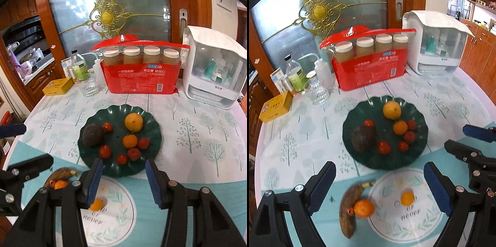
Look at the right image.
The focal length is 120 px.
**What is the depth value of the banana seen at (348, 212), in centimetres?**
21.8 centimetres

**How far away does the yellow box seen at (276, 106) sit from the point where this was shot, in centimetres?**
41.1 centimetres

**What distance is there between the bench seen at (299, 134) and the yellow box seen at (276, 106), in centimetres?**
19.9 centimetres

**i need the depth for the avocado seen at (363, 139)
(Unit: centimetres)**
29.5 centimetres

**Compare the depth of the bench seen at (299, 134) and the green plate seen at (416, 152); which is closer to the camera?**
The green plate

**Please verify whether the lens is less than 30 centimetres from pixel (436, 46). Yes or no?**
No

